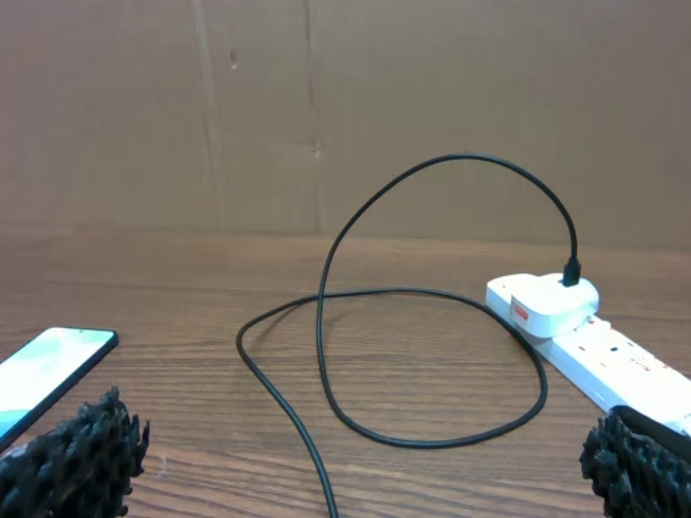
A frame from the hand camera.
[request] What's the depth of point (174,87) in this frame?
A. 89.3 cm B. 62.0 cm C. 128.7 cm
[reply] B
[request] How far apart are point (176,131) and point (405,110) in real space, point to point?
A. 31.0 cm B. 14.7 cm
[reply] A
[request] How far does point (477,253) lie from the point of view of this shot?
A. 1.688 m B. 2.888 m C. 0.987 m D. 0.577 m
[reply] D
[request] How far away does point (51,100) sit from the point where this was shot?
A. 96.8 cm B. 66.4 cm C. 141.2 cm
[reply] B
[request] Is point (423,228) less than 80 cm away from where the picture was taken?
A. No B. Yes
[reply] B
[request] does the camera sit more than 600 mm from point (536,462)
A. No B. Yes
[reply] A
